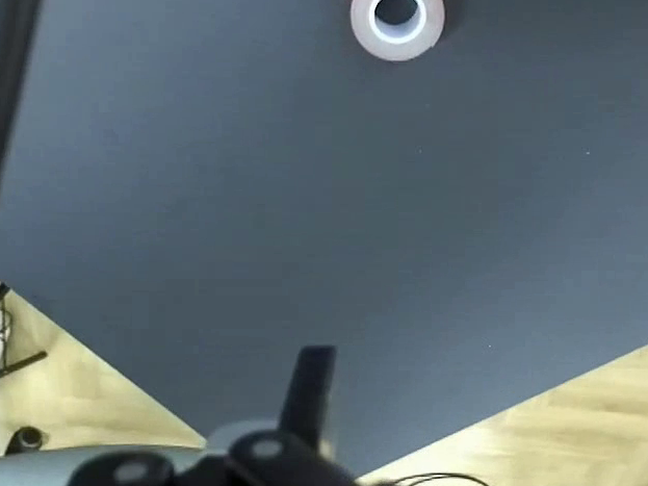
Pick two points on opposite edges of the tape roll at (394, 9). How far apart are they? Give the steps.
True span ≈ 5.2 cm
Edges: (351, 9), (444, 9)
Span in the image = 444 - 351 = 93 px
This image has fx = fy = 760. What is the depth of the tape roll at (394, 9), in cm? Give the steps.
Distance = focal length · true span / span in the image = 760 · 5.2 / 93 = 42.5 cm
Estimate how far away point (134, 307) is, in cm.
58.7
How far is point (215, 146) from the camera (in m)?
0.502
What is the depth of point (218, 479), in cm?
11.4
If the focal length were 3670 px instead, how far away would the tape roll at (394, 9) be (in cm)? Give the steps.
Distance = focal length · true span / span in the image = 3670 · 5.2 / 93 = 205.2 cm
